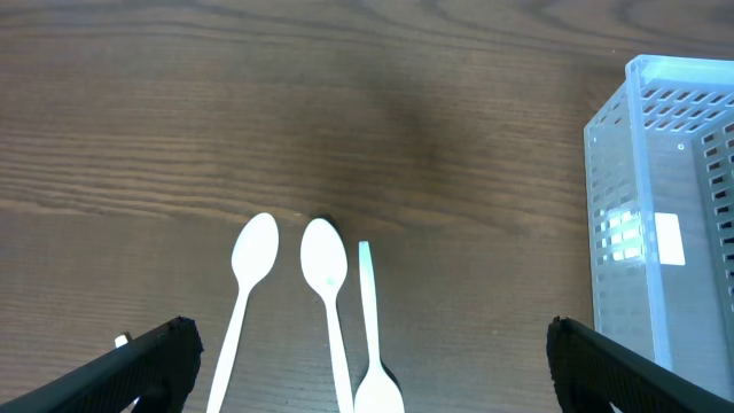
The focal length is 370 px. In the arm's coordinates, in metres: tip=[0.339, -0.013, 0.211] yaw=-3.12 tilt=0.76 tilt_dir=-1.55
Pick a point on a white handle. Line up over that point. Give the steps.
White handle: pixel (342, 383)
Going straight down, the gripper lands at: (366, 330)
Gap right in the picture ~ -0.019 m
Gap up in the picture ~ -0.042 m
Picture right, in the arm's axes = (cos(yaw), sin(yaw)) = (cos(-3.12), sin(-3.12)) = (-1.000, -0.022)
Picture up, in the arm's axes = (-sin(yaw), cos(yaw)) = (0.022, -1.000)
Move = gap right * picture right + gap up * picture up = -0.019 * (-1.000, -0.022) + (-0.042) * (0.022, -1.000) = (0.018, 0.042) m
Goal = tip + move = (0.339, -0.013) + (0.018, 0.042) = (0.357, 0.029) m
Distance to move = sqrt(0.018**2 + 0.042**2) = 0.046 m
Lined up before the move (within 0.02 m)? 0.046 >= 0.02, so no
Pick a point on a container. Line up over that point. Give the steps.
Container: pixel (658, 133)
Going straight down, the gripper lands at: (366, 330)
Gap right in the picture ~ 0.272 m
Gap up in the picture ~ 0.175 m
Picture right, in the arm's axes = (cos(yaw), sin(yaw)) = (cos(-3.12), sin(-3.12)) = (-1.000, -0.022)
Picture up, in the arm's axes = (-sin(yaw), cos(yaw)) = (0.022, -1.000)
Move = gap right * picture right + gap up * picture up = 0.272 * (-1.000, -0.022) + 0.175 * (0.022, -1.000) = (-0.268, -0.181) m
Goal = tip + move = (0.339, -0.013) + (-0.268, -0.181) = (0.071, -0.194) m
Distance to move = sqrt((-0.268)**2 + (-0.181)**2) = 0.323 m
Lined up before the move (within 0.02 m)? 0.323 >= 0.02, so no
